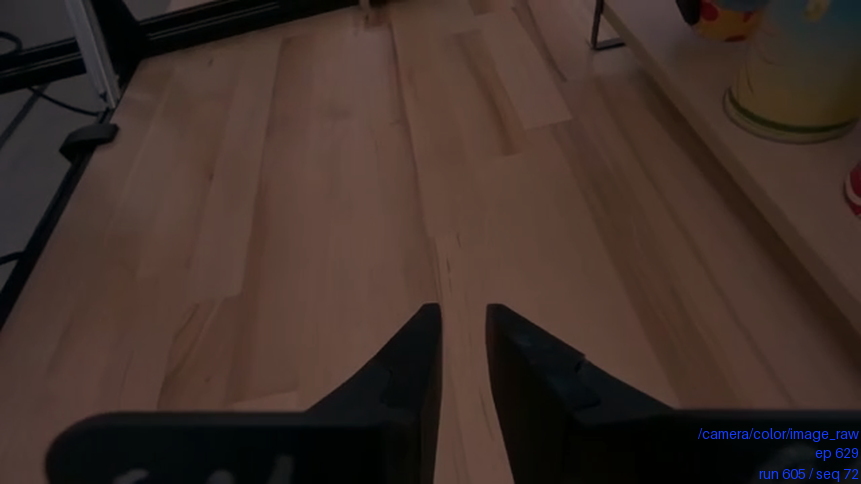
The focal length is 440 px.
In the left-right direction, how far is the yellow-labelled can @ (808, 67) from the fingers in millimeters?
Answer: Right: 184 mm
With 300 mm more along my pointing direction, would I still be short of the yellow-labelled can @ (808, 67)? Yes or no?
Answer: No
